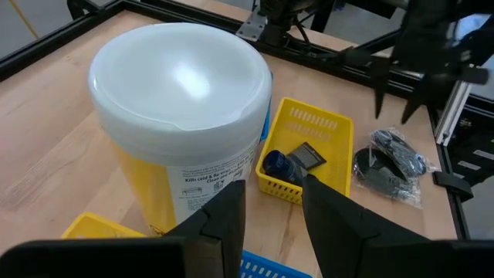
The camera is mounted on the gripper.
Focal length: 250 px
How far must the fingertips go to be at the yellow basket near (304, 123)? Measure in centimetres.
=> 30.2 cm
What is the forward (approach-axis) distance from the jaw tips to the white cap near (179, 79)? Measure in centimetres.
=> 4.5 cm
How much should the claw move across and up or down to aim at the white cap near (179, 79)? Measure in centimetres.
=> 4.9 cm to the left, then 4.0 cm up
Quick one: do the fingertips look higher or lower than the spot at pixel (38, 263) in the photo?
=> higher
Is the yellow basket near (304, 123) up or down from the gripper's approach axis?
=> down
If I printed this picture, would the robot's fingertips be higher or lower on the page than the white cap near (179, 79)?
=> lower
